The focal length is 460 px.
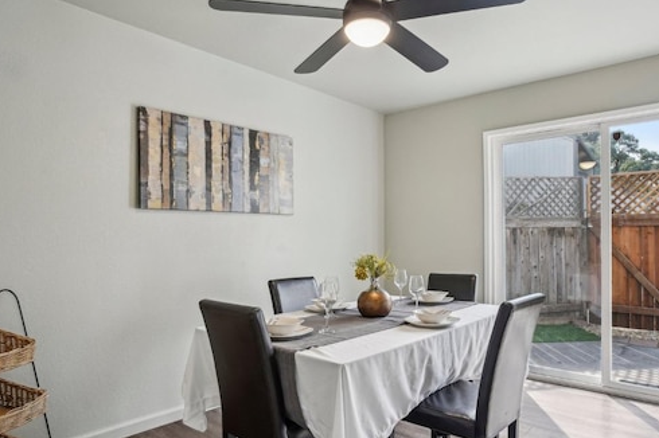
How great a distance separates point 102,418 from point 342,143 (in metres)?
2.96

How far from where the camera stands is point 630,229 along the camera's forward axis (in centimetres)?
346

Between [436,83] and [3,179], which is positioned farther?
[436,83]

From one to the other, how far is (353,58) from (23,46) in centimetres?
201

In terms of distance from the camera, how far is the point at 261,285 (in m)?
3.69

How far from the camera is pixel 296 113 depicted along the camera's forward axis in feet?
13.3

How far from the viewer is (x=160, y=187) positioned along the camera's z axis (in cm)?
309

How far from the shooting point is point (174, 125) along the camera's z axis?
3.17 metres

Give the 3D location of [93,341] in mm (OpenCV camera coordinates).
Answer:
(-1378, 725, 2785)

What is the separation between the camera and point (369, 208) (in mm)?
4781

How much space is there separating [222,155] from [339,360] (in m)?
2.16

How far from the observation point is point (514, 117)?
3.99 meters

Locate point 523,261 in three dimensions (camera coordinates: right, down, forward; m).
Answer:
(1.74, 0.38, 4.04)

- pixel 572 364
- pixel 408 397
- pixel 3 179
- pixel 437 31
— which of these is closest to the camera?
pixel 408 397

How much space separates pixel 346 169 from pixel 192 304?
6.55 feet

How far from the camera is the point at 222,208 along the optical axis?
3.43m

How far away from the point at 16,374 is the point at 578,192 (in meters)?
4.04

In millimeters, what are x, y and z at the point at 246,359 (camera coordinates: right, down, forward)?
(-321, 551, 1821)

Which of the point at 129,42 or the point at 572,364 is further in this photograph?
the point at 572,364

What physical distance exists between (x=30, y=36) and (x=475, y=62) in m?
2.84

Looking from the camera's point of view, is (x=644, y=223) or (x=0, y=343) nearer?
(x=0, y=343)

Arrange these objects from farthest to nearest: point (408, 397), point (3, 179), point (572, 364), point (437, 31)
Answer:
1. point (572, 364)
2. point (437, 31)
3. point (3, 179)
4. point (408, 397)

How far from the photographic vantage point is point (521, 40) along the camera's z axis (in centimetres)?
306
